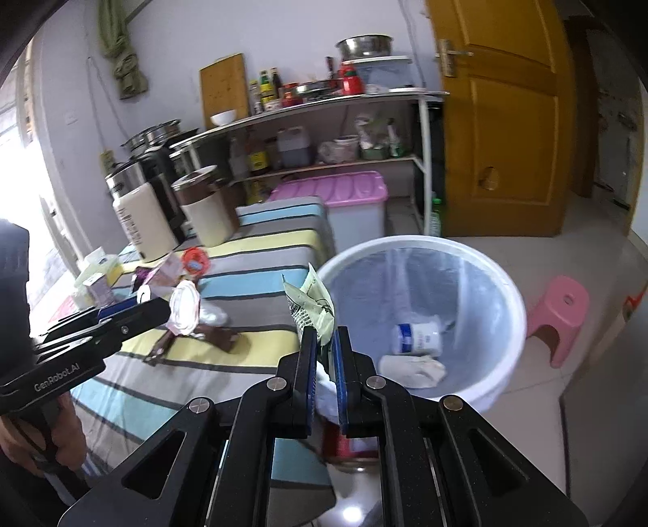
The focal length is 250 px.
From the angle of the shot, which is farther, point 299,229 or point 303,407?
point 299,229

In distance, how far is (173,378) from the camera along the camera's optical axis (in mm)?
217

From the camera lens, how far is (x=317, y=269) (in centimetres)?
36.5

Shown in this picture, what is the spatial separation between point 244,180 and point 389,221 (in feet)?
2.825

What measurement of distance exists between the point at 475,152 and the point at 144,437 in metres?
1.328

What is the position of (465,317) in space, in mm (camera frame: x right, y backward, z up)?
(194, -295, -61)

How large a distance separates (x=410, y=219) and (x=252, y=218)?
112.1 cm

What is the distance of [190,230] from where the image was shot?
536mm

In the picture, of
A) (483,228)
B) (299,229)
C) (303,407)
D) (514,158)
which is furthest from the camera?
(483,228)

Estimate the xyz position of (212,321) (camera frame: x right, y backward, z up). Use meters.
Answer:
(-0.122, -0.255, -0.054)

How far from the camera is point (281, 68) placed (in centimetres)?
100.5

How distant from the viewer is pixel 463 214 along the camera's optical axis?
106.5cm

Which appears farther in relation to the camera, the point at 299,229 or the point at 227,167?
the point at 227,167

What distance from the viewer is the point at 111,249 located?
1125 mm

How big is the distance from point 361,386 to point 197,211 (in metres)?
0.410

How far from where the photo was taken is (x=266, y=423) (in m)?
0.061

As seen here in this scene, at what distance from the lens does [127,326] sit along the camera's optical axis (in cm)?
11.7

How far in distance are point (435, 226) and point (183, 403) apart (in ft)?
3.702

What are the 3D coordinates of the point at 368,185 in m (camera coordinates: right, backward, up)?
(0.205, -1.035, 0.383)

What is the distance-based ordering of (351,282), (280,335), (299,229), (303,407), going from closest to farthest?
(303,407), (280,335), (351,282), (299,229)

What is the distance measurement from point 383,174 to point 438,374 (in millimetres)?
1236

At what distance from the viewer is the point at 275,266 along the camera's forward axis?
34.3cm

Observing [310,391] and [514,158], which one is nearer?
[310,391]
